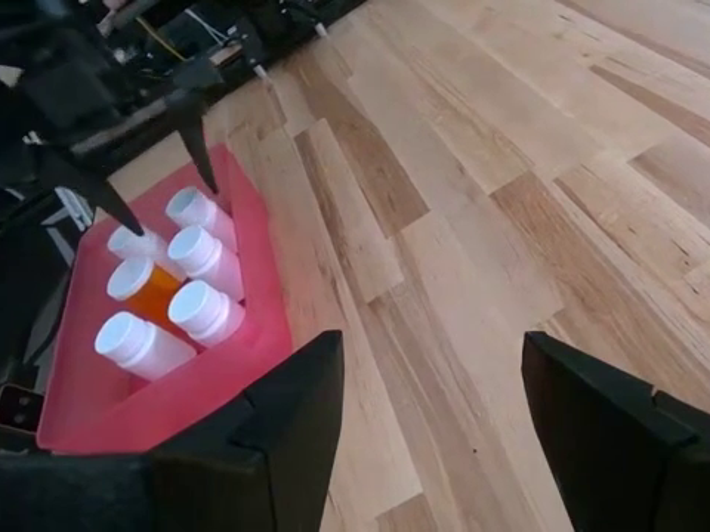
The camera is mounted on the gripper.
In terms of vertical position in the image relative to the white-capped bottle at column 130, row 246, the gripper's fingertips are further down.
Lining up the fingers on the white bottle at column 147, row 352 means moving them 20 cm to the left and 14 cm down.
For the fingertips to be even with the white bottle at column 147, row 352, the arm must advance 23 cm.
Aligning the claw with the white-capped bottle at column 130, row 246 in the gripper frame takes 24 cm to the left and 8 cm down.
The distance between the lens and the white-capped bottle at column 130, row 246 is 43 cm.
